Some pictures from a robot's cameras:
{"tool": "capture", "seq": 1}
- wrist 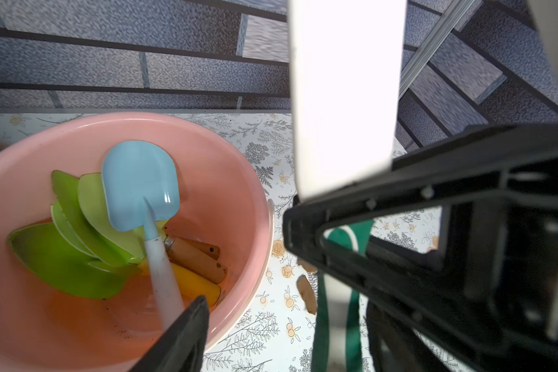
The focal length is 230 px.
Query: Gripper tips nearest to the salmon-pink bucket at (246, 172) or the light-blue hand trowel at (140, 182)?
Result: the salmon-pink bucket
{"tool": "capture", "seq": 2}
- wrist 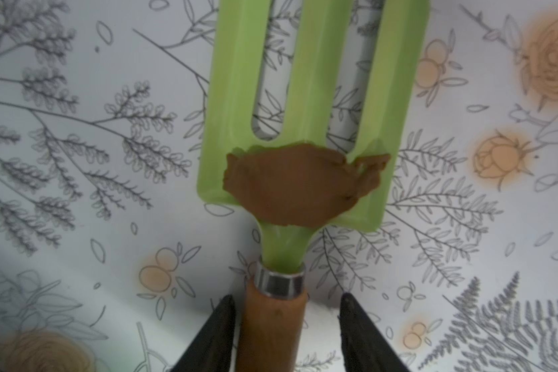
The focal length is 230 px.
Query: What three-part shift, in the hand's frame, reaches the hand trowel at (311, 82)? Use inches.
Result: 0.3 inches to the right, 3.2 inches up and 0.6 inches forward
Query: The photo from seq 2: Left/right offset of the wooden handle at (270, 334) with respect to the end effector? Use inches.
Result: 0.2 inches to the left
